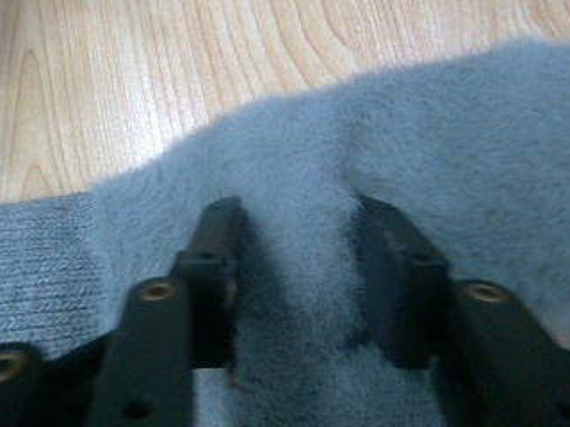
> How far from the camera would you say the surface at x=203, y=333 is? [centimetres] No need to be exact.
Depth: 7 centimetres.
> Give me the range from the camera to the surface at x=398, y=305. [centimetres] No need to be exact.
About 7 centimetres from the camera.
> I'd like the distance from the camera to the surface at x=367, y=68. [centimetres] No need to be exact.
The surface at x=367, y=68 sits about 14 centimetres away.
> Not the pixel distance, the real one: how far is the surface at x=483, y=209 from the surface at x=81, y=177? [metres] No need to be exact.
About 0.13 metres.
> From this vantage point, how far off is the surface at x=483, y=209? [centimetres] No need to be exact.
It's 9 centimetres away.
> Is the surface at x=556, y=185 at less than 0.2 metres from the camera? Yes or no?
yes
